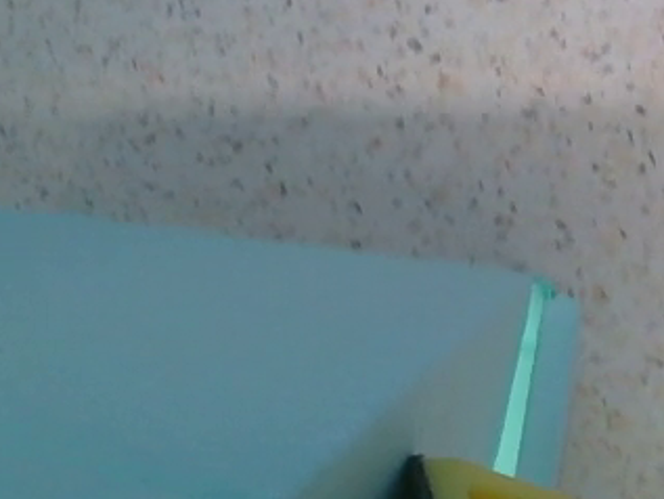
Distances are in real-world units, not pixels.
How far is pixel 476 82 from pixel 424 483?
0.159 metres

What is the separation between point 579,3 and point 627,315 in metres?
0.090

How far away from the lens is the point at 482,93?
0.222 meters

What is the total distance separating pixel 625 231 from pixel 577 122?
0.032 meters

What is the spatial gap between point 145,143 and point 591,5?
0.135 metres

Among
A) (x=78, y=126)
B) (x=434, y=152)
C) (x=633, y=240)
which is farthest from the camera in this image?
(x=78, y=126)

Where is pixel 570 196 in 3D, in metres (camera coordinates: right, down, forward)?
(0.060, -0.014, 0.206)

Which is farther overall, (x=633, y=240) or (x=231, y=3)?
(x=231, y=3)

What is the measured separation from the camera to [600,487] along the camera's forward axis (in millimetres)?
182

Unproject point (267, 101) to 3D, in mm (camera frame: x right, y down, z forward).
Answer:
(-19, -44, 240)

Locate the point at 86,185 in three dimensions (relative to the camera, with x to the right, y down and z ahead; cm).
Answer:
(-7.4, -1.9, 24.6)

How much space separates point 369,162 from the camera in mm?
224

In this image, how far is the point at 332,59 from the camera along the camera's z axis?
0.239 metres

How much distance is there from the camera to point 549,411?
17.6cm

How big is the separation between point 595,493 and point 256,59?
151 mm

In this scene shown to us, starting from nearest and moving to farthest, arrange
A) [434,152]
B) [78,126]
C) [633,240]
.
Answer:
[633,240] → [434,152] → [78,126]

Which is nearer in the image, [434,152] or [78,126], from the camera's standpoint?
[434,152]

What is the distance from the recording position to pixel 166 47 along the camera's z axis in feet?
0.842

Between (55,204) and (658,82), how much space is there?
0.175m

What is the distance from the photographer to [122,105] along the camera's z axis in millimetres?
253

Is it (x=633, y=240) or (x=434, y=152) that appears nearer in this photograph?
(x=633, y=240)

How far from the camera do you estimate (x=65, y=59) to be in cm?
26.6

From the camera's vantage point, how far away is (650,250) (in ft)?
0.645
